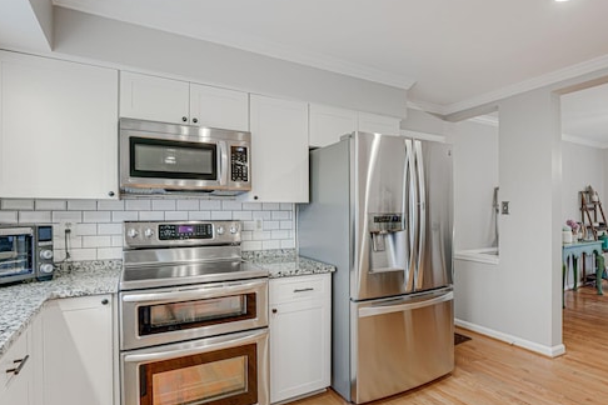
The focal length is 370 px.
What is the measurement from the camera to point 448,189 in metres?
2.75

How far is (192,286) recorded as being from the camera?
208 centimetres

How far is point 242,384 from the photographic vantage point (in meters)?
2.25

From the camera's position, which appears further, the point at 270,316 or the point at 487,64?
the point at 487,64

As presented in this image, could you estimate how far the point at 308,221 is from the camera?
297 centimetres

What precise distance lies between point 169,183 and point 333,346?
1.57 metres

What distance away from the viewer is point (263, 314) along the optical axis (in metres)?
2.29

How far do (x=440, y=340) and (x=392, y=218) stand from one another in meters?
1.05

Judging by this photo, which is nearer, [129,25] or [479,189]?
[129,25]

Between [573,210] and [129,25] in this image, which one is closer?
[129,25]

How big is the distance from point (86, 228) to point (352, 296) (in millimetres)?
1756

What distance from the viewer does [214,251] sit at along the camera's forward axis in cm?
271

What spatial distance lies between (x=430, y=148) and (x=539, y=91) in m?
1.44

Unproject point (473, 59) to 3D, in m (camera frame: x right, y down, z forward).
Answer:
(1.35, -1.14, 2.94)

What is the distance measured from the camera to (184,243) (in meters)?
2.63

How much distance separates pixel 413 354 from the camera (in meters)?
2.60

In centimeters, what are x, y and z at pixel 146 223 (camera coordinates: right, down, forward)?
(-104, 14, 255)

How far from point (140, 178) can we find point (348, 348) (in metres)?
1.70

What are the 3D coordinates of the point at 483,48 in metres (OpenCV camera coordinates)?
(1.33, -1.14, 2.73)

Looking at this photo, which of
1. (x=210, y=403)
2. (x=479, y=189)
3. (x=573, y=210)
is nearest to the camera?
(x=210, y=403)

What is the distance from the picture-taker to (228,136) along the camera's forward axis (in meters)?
2.52

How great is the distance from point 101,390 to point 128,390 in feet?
0.44

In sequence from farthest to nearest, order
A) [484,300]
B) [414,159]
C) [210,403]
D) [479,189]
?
[479,189]
[484,300]
[414,159]
[210,403]
